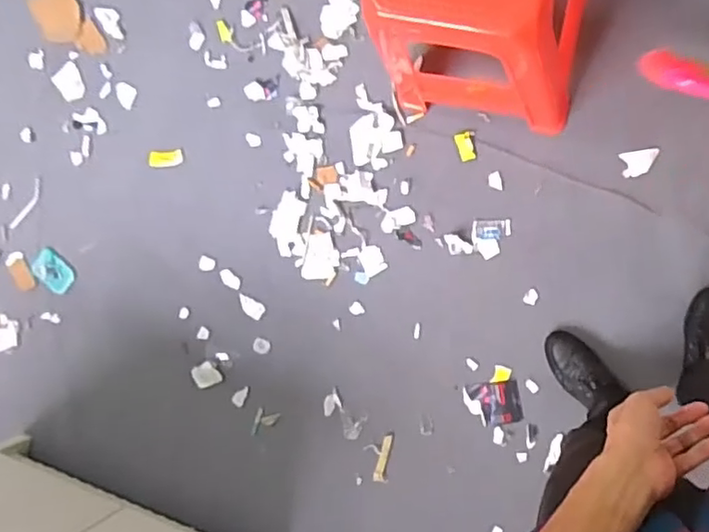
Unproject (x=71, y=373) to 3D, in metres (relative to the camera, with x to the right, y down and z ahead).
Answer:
(-0.690, 0.277, 1.725)

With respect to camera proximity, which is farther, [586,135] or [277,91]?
[277,91]

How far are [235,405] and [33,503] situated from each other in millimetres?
475

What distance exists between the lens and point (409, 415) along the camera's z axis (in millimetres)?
1455

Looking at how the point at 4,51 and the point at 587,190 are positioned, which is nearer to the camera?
the point at 587,190

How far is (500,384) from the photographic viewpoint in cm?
138.1

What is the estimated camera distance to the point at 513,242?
1.348m

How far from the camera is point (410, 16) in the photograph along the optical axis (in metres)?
0.935

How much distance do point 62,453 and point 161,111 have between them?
89.0cm

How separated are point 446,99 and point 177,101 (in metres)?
0.636

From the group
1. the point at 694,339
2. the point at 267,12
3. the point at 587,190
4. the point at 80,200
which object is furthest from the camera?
the point at 80,200

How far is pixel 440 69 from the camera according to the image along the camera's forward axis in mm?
1329

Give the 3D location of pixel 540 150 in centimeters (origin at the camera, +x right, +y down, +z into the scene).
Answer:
(40.3, -24.9, 130.5)

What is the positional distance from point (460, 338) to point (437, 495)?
1.233 ft

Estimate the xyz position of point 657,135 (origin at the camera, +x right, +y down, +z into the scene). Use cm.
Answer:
(62.7, -27.2, 121.0)

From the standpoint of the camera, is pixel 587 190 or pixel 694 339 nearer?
pixel 694 339

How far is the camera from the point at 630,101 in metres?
1.218

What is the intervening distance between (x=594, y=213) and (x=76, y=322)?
130.1 cm

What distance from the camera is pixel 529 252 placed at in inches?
52.68

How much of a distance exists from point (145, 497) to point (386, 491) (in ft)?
1.997

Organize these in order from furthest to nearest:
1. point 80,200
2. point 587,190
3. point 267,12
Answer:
point 80,200 → point 267,12 → point 587,190

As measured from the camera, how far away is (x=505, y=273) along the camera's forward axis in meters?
1.361

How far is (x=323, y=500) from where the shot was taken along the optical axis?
1514mm
